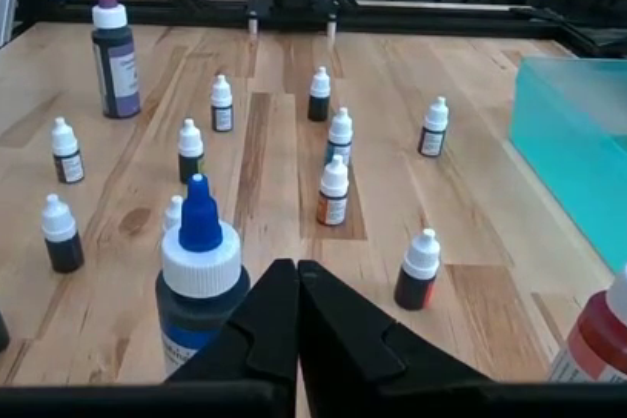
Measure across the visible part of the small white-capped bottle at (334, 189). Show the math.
Physical size ~ 4.7 cm
Edge pixels: (329, 225), (339, 155)
Size in pixels = sqrt((339 - 329)**2 + (225 - 155)**2) = 71 px
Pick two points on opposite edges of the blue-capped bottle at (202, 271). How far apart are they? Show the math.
Physical size ~ 2.9 cm
Edge pixels: (158, 277), (242, 266)
Size in pixels = sqrt((242 - 158)**2 + (277 - 266)**2) = 85 px
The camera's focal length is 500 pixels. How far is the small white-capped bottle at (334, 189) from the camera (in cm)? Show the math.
Distance = focal length * physical size / size in pixels = 500 * 4.7 / 71 = 33.1 cm
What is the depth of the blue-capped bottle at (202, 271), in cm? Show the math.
Distance = focal length * physical size / size in pixels = 500 * 2.9 / 85 = 17.1 cm
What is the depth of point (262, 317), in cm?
7.6
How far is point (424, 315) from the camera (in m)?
0.273
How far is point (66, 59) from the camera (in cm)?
59.1
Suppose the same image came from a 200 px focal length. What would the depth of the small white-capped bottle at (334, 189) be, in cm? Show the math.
Distance = focal length * physical size / size in pixels = 200 * 4.7 / 71 = 13.2 cm
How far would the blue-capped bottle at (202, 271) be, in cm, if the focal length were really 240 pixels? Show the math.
Distance = focal length * physical size / size in pixels = 240 * 2.9 / 85 = 8.2 cm
